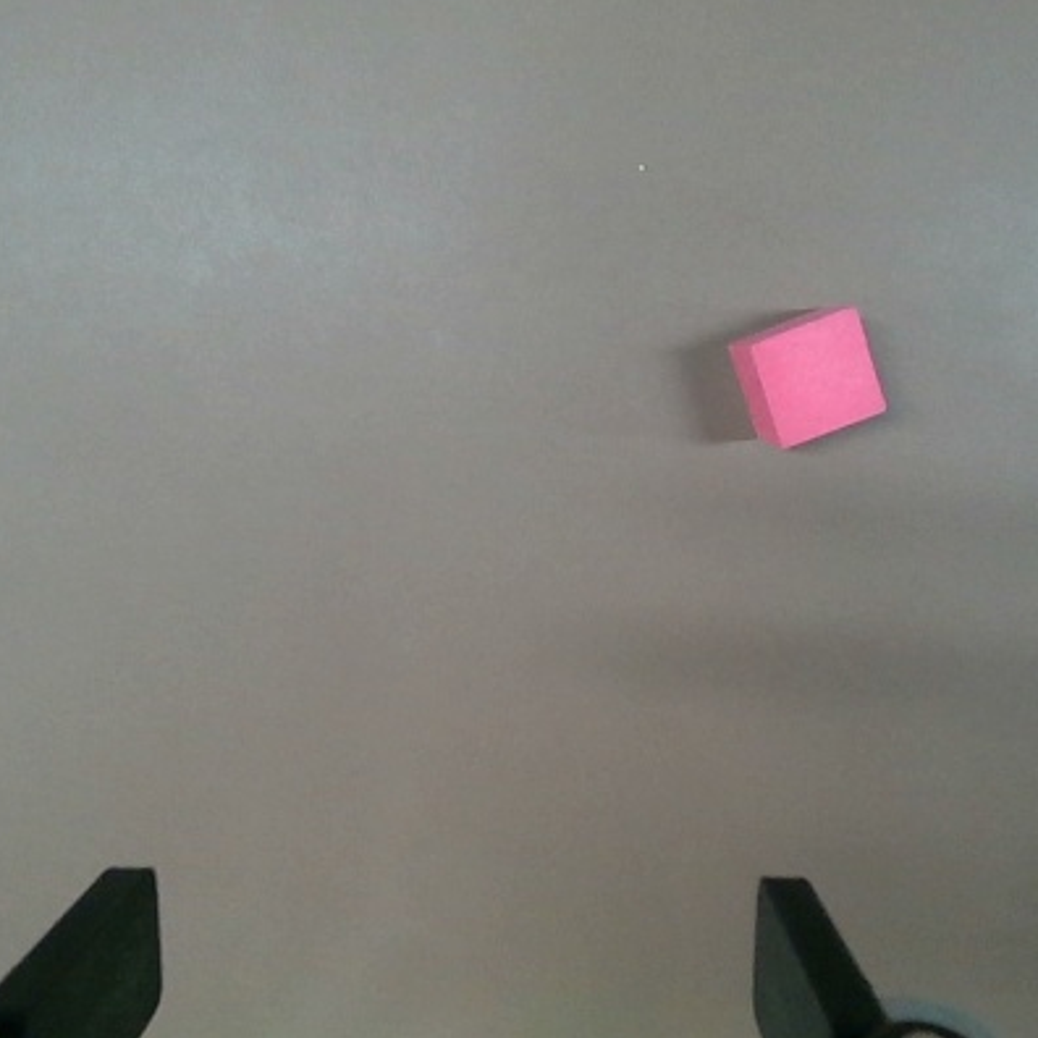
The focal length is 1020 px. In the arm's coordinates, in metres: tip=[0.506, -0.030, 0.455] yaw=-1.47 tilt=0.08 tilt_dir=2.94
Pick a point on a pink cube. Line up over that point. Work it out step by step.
Pink cube: at (808, 376)
Going straight down, the gripper lands at: (523, 526)
Offset right in the picture ≈ 0.155 m
Offset up in the picture ≈ 0.088 m
Picture right, in the arm's axes = (cos(yaw), sin(yaw)) = (cos(-1.47), sin(-1.47)) = (0.101, -0.995)
Picture up, in the arm's axes = (-sin(yaw), cos(yaw)) = (0.995, 0.101)
Move = offset right × picture right + offset up × picture up = 0.155 × (0.101, -0.995) + 0.088 × (0.995, 0.101) = (0.103, -0.145) m
Goal = tip + move = (0.506, -0.030) + (0.103, -0.145) = (0.609, -0.175) m
Distance to move = √(0.103² + (-0.145)²) = 0.178 m
Lined up before moving (within 0.02 m)? 0.178 ≥ 0.02, so no
